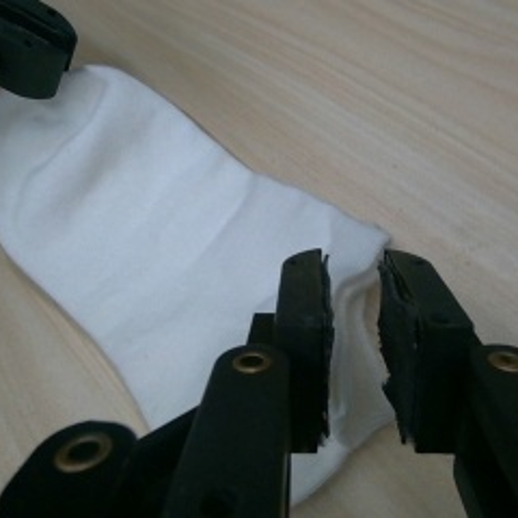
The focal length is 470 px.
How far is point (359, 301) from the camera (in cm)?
13.1
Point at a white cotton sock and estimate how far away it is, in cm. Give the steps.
Pixel: (150, 232)
Opposite edges: (121, 374), (247, 168)
Apparent size = √((247 - 121)² + (374 - 168)²) = 241 px
True size ≈ 8.5 cm
Distance = focal length × true size / apparent size = 470 × 8.5 / 241 = 16.6 cm
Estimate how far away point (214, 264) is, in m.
0.16
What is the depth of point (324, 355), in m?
0.07
